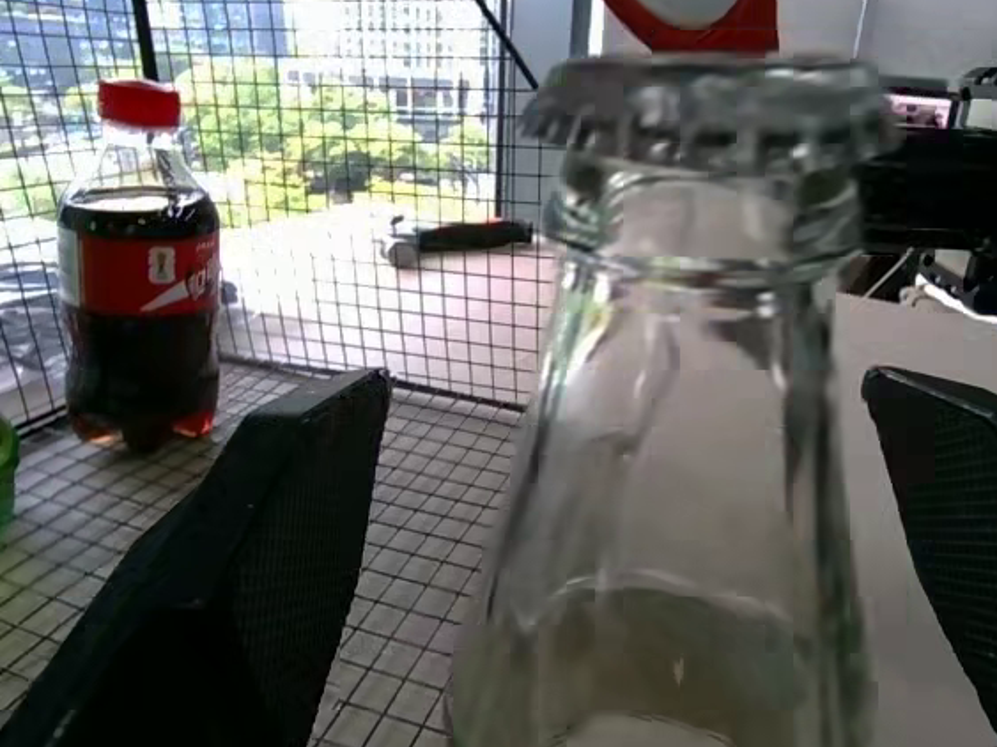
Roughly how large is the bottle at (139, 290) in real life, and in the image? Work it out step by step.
Actual size ≈ 15.5 cm
Edges: (139, 82), (139, 450)
Size in pixels = 450 − 82 = 368 px
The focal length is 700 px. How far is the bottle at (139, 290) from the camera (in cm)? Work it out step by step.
Depth = focal length × actual size ÷ size in pixels = 700 × 15.5 ÷ 368 = 29.5 cm
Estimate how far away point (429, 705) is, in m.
0.193
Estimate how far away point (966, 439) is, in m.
0.078
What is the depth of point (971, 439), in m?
0.077
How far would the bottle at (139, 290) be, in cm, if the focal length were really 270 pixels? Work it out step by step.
Depth = focal length × actual size ÷ size in pixels = 270 × 15.5 ÷ 368 = 11.4 cm
